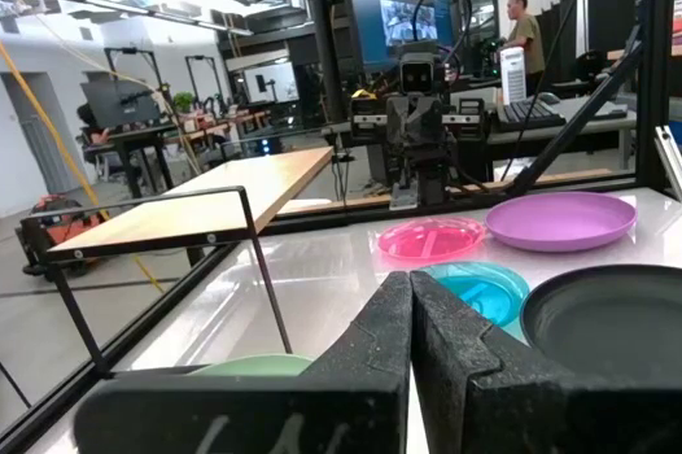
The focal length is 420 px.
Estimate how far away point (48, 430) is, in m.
0.371
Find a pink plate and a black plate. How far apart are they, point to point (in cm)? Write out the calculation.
Pink plate: at (429, 240), depth ≈ 62.9 cm
Black plate: at (646, 323), depth ≈ 36.0 cm
Offset in the image plane ≈ 16.3 cm
Depth offset = 62.9 - 36.0 = 26.9 cm
Distance = √(offset in the image plane² + depth offset²) = √(16.3² + 26.9²) = 31.5 cm
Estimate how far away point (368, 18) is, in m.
0.963
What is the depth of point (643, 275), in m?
0.404
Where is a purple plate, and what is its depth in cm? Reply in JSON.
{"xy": [571, 221], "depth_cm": 60.5}
